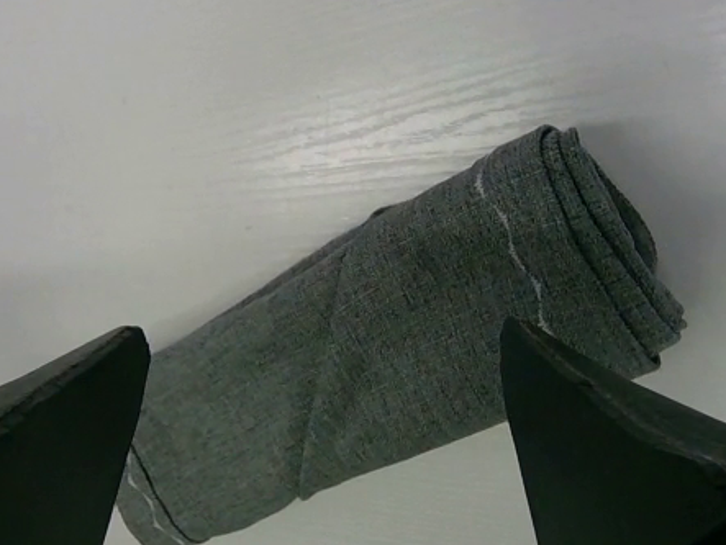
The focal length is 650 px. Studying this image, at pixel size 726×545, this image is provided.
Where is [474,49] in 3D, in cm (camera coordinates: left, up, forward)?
(-3.7, 7.5, 21.6)

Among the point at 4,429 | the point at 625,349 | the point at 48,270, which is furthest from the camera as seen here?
the point at 48,270

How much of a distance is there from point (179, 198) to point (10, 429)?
0.210 meters

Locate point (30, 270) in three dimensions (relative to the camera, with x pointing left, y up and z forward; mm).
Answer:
(183, 1, 349)

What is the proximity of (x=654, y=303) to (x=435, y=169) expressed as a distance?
0.286 feet

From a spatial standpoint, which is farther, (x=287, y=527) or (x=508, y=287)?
(x=287, y=527)

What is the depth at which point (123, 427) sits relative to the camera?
13.4 cm

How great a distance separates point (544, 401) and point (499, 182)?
0.277 feet

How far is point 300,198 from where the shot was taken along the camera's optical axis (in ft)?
0.853

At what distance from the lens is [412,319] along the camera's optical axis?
0.717ft

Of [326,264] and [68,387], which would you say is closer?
[68,387]

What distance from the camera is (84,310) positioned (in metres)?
0.335

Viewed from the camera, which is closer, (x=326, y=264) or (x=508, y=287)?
(x=508, y=287)

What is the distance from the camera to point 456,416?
0.220 metres

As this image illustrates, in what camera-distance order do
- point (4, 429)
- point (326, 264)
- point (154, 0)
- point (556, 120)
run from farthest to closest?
point (154, 0) > point (326, 264) > point (556, 120) > point (4, 429)

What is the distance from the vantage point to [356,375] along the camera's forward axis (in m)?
0.233

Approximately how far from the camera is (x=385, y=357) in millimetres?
227

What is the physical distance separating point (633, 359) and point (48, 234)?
11.37 inches

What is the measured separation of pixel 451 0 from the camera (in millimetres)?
216

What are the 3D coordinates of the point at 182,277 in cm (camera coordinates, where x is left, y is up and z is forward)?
(8.4, -0.2, 29.9)

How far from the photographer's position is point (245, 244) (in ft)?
0.911

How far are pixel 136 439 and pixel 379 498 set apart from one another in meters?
0.110

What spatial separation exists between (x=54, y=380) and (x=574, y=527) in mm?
88
